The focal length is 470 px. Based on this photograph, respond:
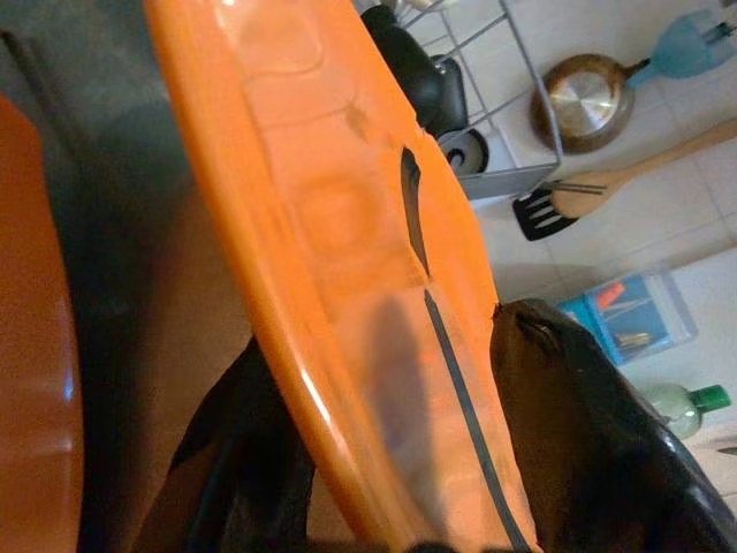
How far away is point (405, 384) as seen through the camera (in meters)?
0.104

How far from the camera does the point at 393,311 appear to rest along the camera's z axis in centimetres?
11.4

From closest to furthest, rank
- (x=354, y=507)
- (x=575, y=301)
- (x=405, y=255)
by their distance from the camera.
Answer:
(x=354, y=507), (x=405, y=255), (x=575, y=301)

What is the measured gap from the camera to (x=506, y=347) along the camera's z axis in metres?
0.092

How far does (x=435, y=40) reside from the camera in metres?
0.633

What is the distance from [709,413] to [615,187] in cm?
32.0

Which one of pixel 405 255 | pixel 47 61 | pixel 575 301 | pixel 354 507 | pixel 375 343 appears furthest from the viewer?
pixel 575 301

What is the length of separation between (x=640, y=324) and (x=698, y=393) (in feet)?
0.361

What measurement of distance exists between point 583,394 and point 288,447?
0.141 ft

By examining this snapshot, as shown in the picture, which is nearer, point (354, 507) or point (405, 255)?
point (354, 507)

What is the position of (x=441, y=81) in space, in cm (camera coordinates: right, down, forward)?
(4.8, -13.4, 31.0)

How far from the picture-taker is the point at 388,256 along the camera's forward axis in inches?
4.56

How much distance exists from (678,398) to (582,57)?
1.549 feet

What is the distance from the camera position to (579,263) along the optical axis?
2.304 feet

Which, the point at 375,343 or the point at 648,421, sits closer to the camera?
the point at 648,421

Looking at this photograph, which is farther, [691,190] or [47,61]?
[691,190]

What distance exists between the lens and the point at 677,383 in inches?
23.86

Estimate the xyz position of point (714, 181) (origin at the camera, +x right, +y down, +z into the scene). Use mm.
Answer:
(481, -139, 639)

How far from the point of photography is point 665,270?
2.099 ft

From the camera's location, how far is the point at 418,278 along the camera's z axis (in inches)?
4.86

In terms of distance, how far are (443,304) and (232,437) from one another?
0.087 meters

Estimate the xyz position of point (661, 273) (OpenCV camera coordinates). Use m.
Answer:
(0.400, -0.010, 0.631)
